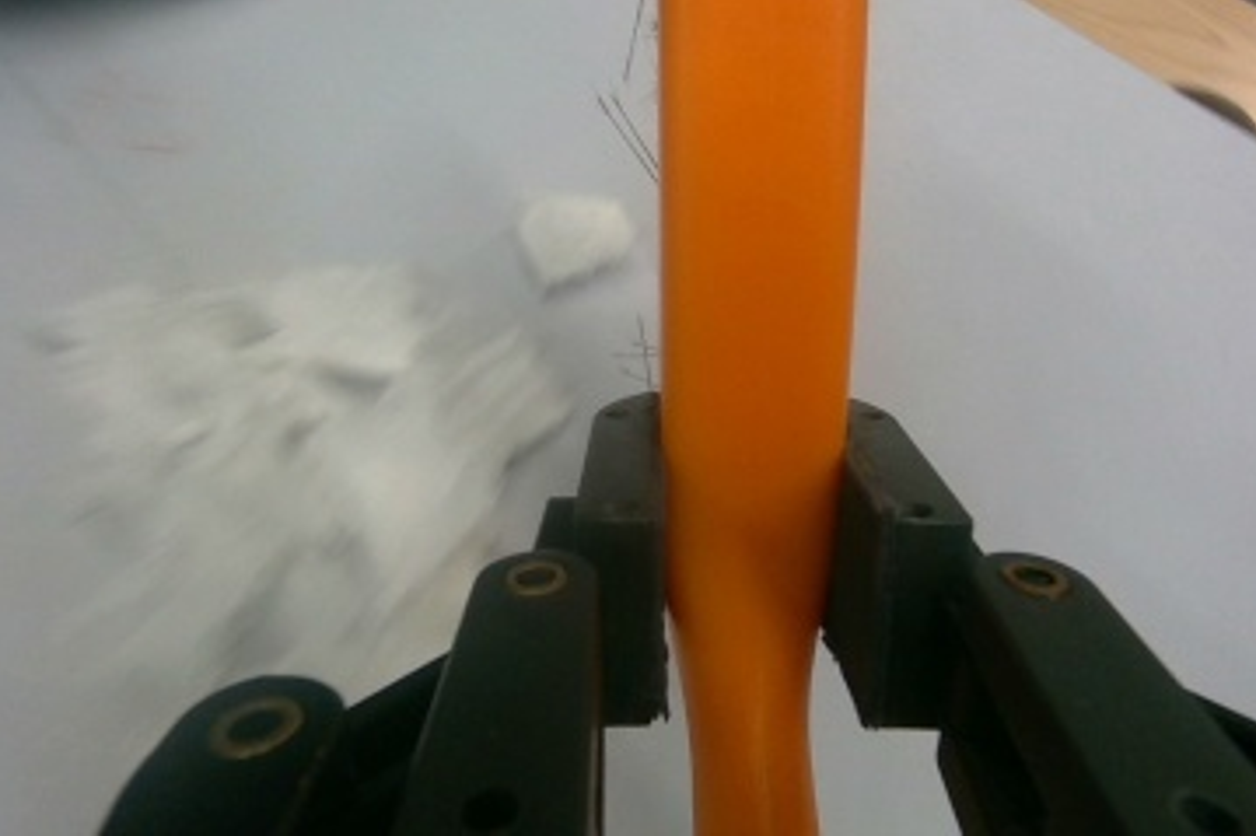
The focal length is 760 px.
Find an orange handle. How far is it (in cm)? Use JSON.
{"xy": [760, 54], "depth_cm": 7.7}
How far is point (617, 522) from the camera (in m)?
0.07
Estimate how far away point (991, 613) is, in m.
0.07
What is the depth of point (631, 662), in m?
0.08
